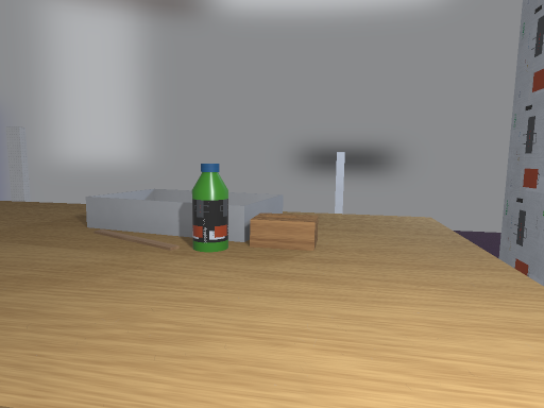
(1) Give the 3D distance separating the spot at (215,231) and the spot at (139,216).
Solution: Approx. 9 in.
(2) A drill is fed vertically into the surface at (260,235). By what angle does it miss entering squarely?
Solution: Approx. 90°.
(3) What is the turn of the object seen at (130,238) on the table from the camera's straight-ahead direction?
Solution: Approx. 56°.
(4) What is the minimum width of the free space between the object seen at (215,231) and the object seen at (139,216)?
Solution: Approx. 1 in.
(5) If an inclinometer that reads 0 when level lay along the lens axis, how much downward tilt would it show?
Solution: Approx. 7°.
